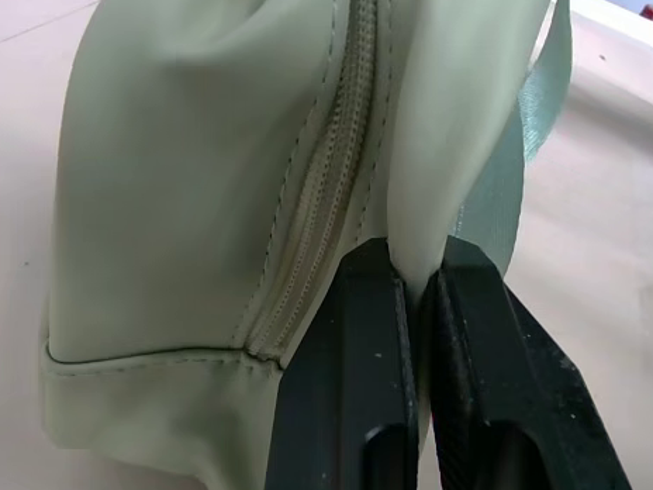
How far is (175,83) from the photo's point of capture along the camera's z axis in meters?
0.09

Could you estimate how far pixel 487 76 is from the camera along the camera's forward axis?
0.08 metres

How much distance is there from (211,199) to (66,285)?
0.03 m

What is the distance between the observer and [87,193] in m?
0.10

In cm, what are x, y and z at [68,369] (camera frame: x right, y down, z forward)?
(-5.3, 2.6, 11.7)

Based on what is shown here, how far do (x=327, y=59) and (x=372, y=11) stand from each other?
0.01 meters

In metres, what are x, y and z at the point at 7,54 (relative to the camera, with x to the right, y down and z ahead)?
(-0.157, -0.094, 0.276)

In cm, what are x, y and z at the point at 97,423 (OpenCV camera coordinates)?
(-5.1, 4.0, 12.8)

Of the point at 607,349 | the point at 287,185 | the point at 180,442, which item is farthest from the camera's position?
the point at 607,349

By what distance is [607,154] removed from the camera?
14.70 inches

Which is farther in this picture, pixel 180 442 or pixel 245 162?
pixel 180 442

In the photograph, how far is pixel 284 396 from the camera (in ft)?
0.21

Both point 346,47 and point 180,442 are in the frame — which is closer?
point 346,47

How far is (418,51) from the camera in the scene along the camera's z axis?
8.2cm

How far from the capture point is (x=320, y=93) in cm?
9.2

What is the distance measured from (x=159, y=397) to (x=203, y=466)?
0.073 ft

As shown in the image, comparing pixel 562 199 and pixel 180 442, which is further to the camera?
pixel 562 199

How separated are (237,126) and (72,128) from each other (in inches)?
1.06

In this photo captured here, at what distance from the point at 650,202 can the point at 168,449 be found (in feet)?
1.10

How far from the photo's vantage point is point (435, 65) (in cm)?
8.0

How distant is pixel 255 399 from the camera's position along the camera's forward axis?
0.382 ft

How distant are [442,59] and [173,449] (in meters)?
0.10

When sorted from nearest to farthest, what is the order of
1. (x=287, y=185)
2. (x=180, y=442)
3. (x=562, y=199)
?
1. (x=287, y=185)
2. (x=180, y=442)
3. (x=562, y=199)
